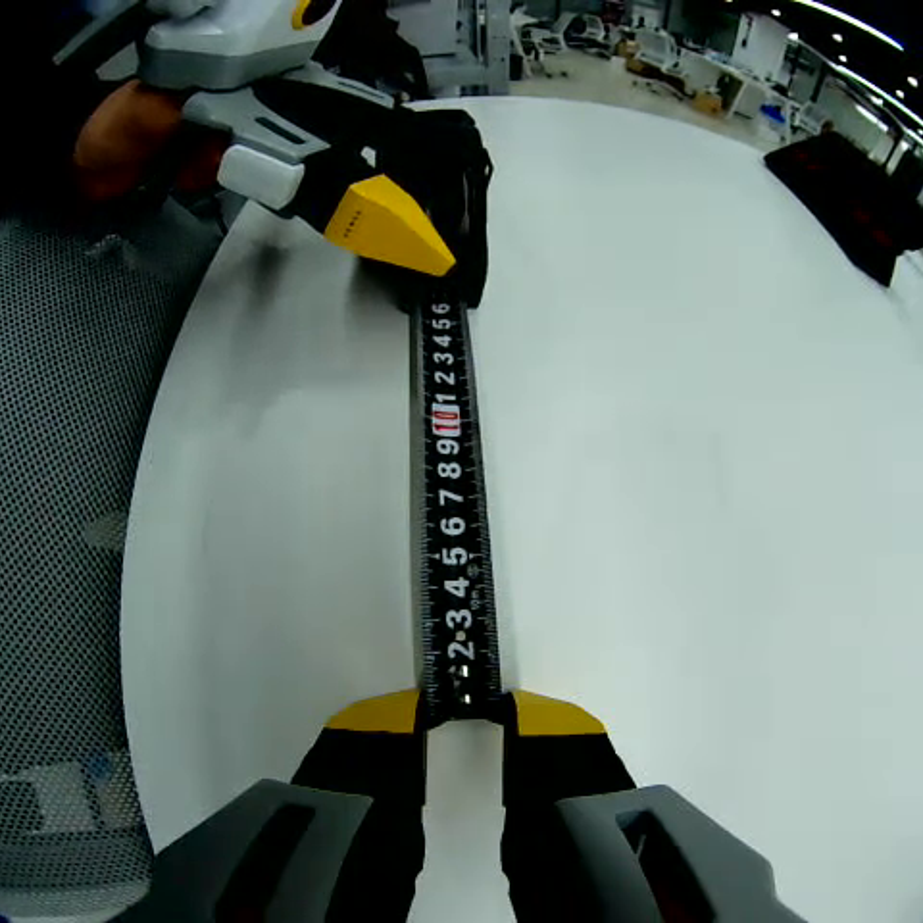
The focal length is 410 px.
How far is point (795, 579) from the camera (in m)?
0.131
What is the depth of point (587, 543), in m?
0.140
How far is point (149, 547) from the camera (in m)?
0.142
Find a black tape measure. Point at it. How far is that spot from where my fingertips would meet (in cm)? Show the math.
Where the fingertips would meet: at (477, 675), depth ≈ 12.5 cm
Black tape measure: at (458, 639), depth ≈ 11.2 cm
Forward = object depth − fingertip depth = 11.2 − 12.5 = -1.3 cm
Right of the fingertips ≈ -0.6 cm
Down from the fingertips ≈ -1.9 cm
Distance = √(forward² + right² + down²) = √((-1.3)² + (-0.6)² + (-1.9)²) = 2.4 cm
